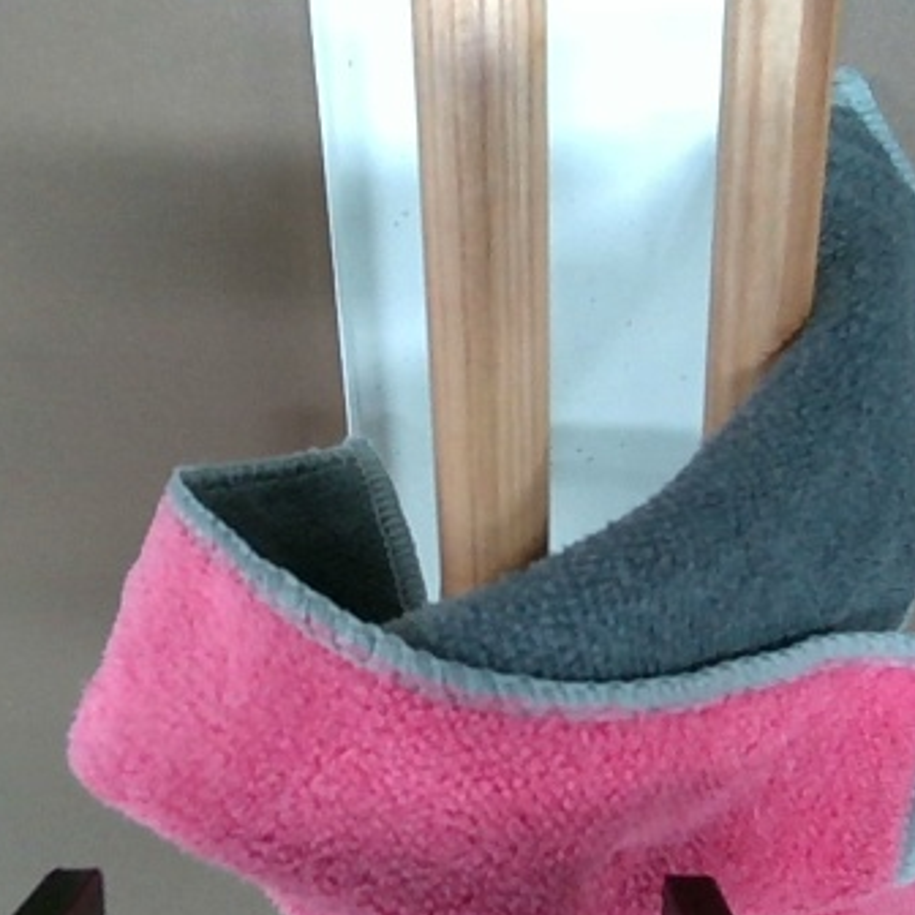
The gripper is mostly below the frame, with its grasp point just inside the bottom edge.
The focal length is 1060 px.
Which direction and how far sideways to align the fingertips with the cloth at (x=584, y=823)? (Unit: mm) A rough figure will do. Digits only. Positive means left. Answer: -26
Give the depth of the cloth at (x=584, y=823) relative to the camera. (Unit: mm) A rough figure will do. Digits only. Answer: 128
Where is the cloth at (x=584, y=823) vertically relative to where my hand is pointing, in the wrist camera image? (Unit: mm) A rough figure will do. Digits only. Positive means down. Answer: -26
